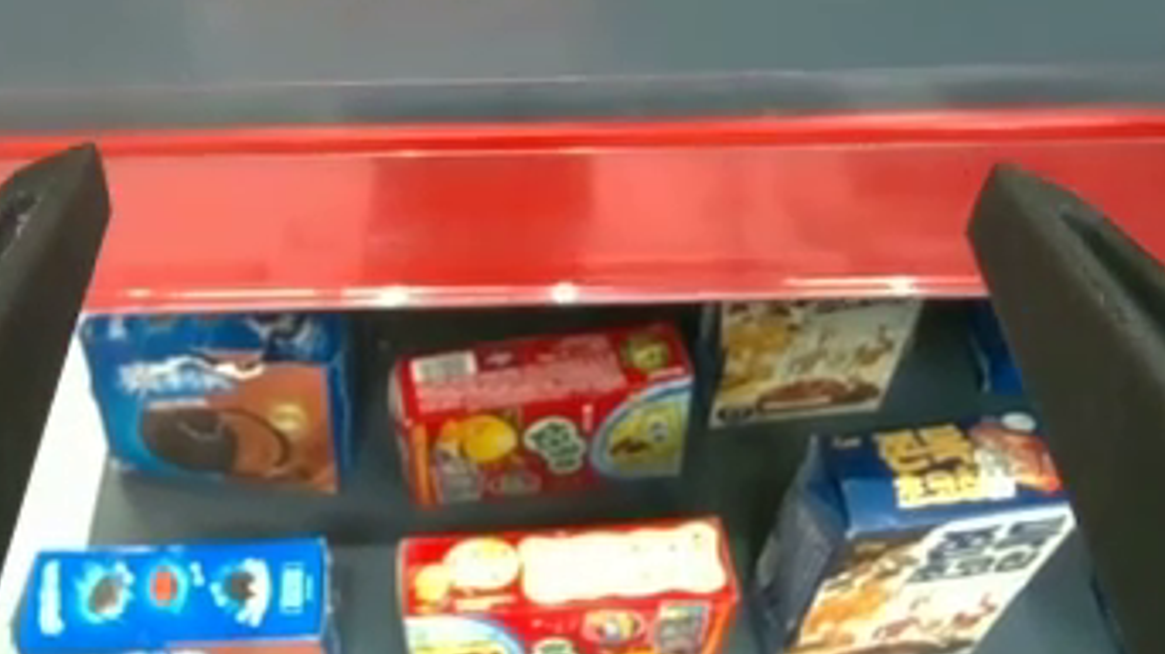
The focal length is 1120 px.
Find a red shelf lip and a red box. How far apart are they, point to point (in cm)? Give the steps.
Red shelf lip: pixel (308, 216), depth ≈ 24.0 cm
Red box: pixel (597, 601), depth ≈ 48.7 cm
Gap across the image ≈ 18.5 cm
Depth gap = 48.7 - 24.0 = 24.7 cm
Distance = √(gap across the image² + depth gap²) = √(18.5² + 24.7²) = 30.9 cm
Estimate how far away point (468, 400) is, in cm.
54.5
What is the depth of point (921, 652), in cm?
53.1
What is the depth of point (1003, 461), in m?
0.449
